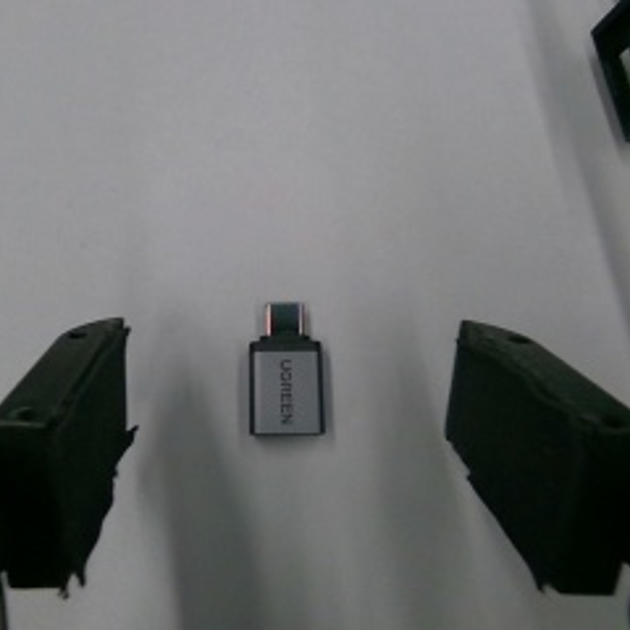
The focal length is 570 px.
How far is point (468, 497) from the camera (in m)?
0.11
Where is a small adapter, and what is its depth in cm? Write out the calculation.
Position in the image: (284, 355)
Endpoints: (287, 303), (287, 434)
Size in pixels = 434 - 303 = 131 px
Real size: about 2.6 cm
Distance from the camera = focal length * real size / size in pixels = 570 * 2.6 / 131 = 11.3 cm
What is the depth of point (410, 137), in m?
0.13
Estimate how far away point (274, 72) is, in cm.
13.5
